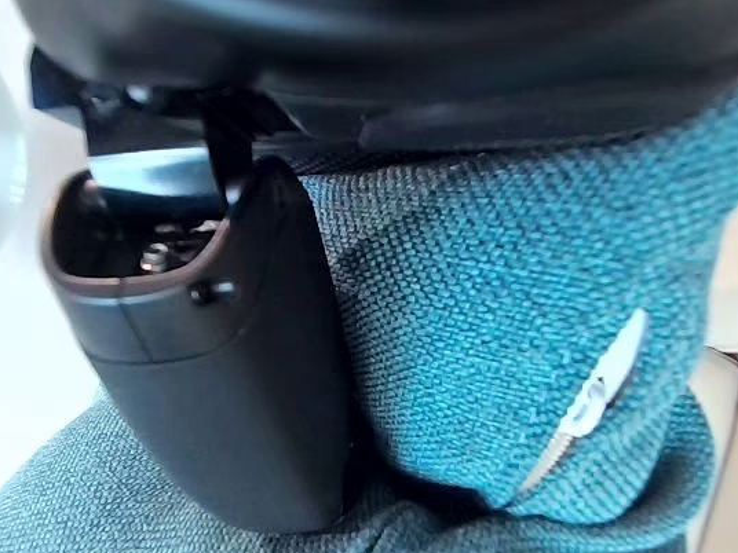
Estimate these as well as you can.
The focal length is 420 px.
Estimate the camera's range to the point at column 617, row 366.
Answer:
about 5.8 centimeters
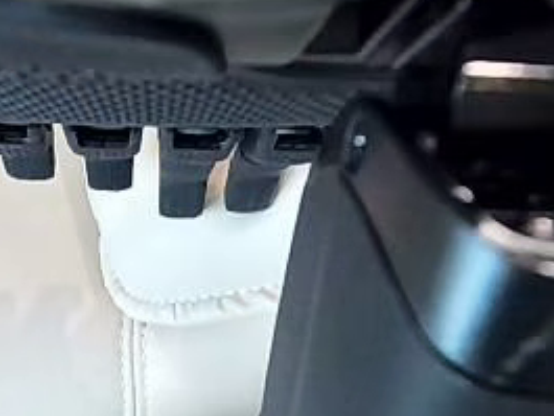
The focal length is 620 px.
Estimate the camera's range to the point at column 316, row 316.
Answer:
about 6.5 centimeters
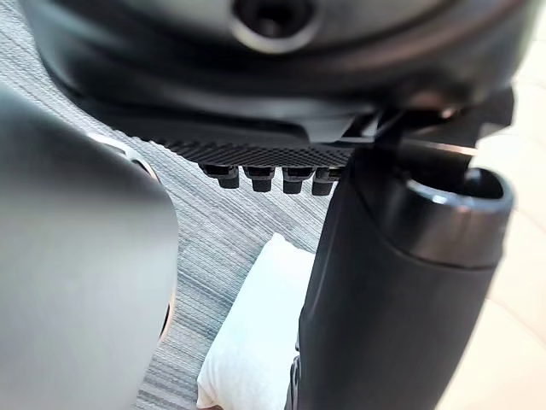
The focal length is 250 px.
Estimate the camera's range to the point at column 23, row 285.
Answer:
about 7.7 centimeters
